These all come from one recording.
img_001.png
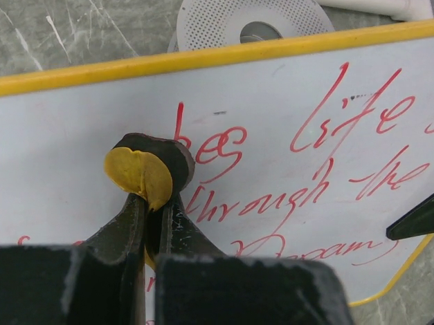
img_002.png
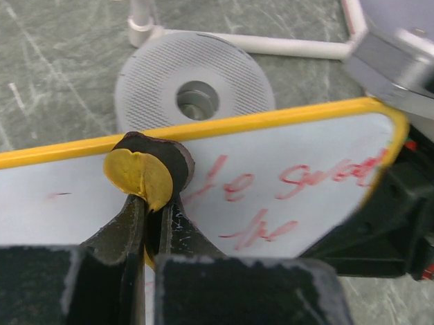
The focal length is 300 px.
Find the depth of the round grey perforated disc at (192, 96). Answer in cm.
38.8

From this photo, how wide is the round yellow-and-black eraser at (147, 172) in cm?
3.2

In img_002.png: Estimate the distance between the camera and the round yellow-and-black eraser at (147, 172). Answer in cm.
11.7

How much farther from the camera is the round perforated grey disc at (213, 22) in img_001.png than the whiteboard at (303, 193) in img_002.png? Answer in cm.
15.5

